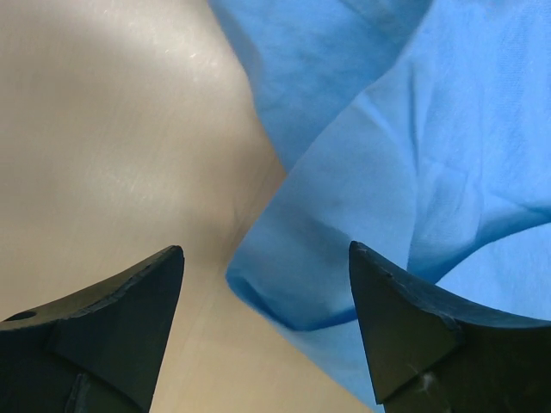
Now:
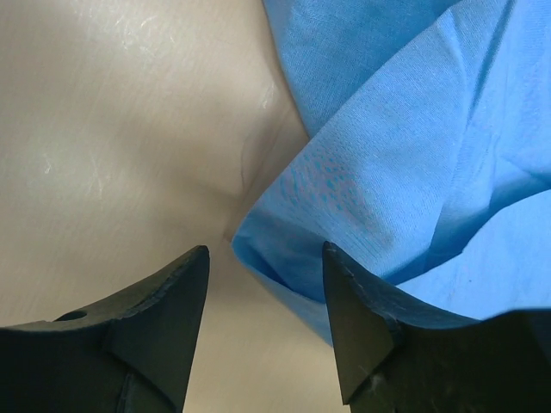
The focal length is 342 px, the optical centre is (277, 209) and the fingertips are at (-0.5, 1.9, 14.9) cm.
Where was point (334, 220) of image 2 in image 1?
[309, 255]
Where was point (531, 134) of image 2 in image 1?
[519, 170]
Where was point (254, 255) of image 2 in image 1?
[243, 287]
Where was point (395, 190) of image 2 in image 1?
[356, 231]
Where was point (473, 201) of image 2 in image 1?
[455, 237]
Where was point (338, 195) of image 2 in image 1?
[310, 231]
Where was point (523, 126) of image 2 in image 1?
[510, 163]
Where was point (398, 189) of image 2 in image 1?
[359, 230]
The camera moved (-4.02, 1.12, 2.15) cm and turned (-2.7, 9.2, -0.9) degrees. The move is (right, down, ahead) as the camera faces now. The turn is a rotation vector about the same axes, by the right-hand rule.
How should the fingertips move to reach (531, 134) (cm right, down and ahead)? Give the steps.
Same point in image 1: (519, 170)
Lens distortion: small
With the camera's turn undone = (519, 170) rotated by (2.7, -9.2, 0.9) degrees = (446, 161)
Disparity in x = 446 - 531 = -85 px
Pixels from centre = 446 - 277 = 169 px
Depth = (focal length * move right - pixels from centre * move ahead) / disparity = (342 * (-4.02) - 169 * 2.15) / (-85) = (-1374.84 - 363.35) / (-85) = -1738.19 / (-85) = 20.4 cm
Right of the camera ≈ 15.4 cm
Down from the camera ≈ -4.5 cm
From the fingertips = (right, down, depth) - fingertips = (15.4, -4.5, 20.4) - (-0.5, 1.9, 14.9) = (15.9, -6.4, 5.5) cm
Is that point where the fingertips would close? no
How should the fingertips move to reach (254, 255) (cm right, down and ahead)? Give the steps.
Same point in image 1: (243, 287)
Lens distortion: small
With the camera's turn undone = (243, 287) rotated by (2.7, -9.2, 0.9) degrees = (186, 271)
Disparity in x = 186 - 254 = -68 px
Pixels from centre = 186 - 277 = -91 px
Depth = (focal length * move right - pixels from centre * move ahead) / disparity = (342 * (-4.02) - (-91) * 2.15) / (-68) = (-1374.84 - (-195.65)) / (-68) = -1179.19 / (-68) = 17.3 cm
Right of the camera = (x - centre x) * depth / focal length = (254 - 277) * 17.3 / 342 = -1.2 cm
Down from the camera = (y - centre y) * depth / focal length = (255 - 209) * 17.3 / 342 = 2.3 cm
From the fingertips = (right, down, depth) - fingertips = (-1.2, 2.3, 17.3) - (-0.5, 1.9, 14.9) = (-0.7, 0.4, 2.4) cm
Is that point where the fingertips would close? no
